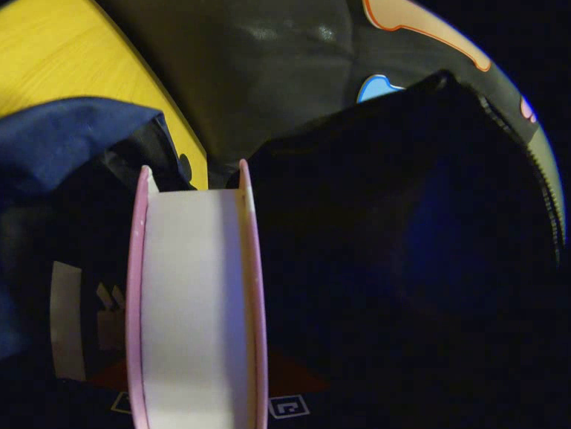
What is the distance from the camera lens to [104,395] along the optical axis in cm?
4.6

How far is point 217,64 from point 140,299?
1.164 feet

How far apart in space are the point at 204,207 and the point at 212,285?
0.108ft

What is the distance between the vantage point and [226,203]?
87 mm

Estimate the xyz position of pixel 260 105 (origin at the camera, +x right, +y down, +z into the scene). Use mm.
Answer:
(-29, -215, 377)

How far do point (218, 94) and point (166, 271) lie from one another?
1.230 ft

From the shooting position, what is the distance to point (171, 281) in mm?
67

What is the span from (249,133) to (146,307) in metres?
0.451

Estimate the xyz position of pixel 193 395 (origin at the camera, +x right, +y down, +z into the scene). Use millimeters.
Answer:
(-24, 65, 50)

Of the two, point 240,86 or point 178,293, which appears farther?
point 240,86

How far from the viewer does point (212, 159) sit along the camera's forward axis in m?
0.553

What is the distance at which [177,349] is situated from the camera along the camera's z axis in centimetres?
5.7

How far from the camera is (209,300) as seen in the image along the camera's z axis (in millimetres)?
67

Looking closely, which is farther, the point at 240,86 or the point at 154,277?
the point at 240,86

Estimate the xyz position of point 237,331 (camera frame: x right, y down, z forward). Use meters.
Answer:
(-0.013, 0.041, 0.065)

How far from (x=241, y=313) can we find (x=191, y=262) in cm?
2.5

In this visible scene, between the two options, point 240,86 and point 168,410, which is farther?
point 240,86

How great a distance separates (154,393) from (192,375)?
0.017m

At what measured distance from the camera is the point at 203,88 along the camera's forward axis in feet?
1.054

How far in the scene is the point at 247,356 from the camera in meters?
0.062

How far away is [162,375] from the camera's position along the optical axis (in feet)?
0.166
